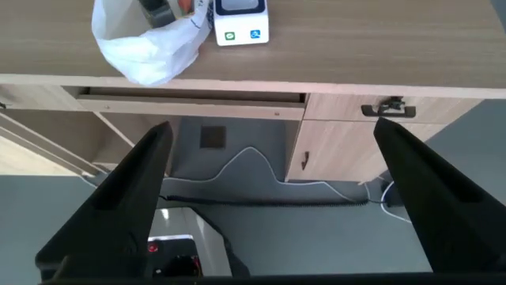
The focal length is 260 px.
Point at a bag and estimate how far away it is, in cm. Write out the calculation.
Pixel: (150, 52)
Edge pixels: (97, 42), (202, 42)
Size in the image = 202 − 97 = 105 px
Actual size ≈ 15.7 cm
Depth = focal length × actual size / size in the image = 260 × 15.7 / 105 = 38.9 cm
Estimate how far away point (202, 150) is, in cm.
114.9
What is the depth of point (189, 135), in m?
1.180
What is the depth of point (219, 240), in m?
0.840
